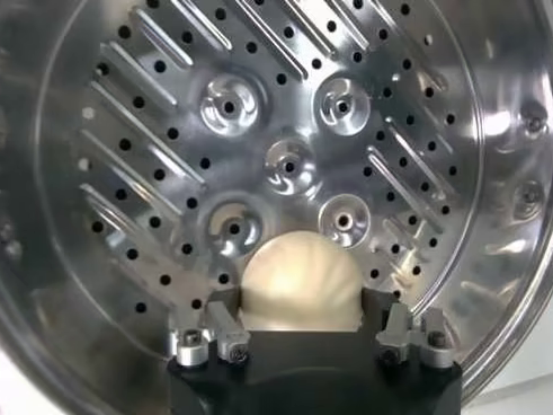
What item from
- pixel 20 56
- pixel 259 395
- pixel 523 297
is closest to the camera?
pixel 259 395

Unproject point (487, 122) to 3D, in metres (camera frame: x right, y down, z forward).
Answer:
(0.141, -0.057, 0.243)

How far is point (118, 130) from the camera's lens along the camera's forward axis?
0.673ft

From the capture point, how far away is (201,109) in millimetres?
215

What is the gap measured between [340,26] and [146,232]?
0.171 metres

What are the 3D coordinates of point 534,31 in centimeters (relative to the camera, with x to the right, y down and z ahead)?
(13.7, -9.4, 19.2)

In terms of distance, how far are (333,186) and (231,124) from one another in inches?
2.98

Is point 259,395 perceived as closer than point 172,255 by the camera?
Yes

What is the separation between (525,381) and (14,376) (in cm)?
60.3

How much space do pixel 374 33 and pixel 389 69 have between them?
24 millimetres

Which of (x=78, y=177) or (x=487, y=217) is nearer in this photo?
(x=78, y=177)

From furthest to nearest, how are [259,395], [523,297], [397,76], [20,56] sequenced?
1. [397,76]
2. [523,297]
3. [20,56]
4. [259,395]

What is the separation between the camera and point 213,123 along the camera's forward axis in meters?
0.217

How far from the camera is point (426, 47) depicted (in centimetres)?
23.9

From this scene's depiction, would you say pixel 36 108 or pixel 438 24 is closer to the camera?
pixel 36 108

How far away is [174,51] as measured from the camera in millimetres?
208

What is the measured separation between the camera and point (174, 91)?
0.690ft

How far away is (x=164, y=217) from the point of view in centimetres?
21.7

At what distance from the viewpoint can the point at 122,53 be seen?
0.660 ft

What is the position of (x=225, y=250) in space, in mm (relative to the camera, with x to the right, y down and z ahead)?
(-32, 27, 232)

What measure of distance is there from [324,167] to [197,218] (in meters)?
0.086

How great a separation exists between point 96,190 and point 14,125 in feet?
0.164

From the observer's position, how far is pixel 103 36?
19.7 cm
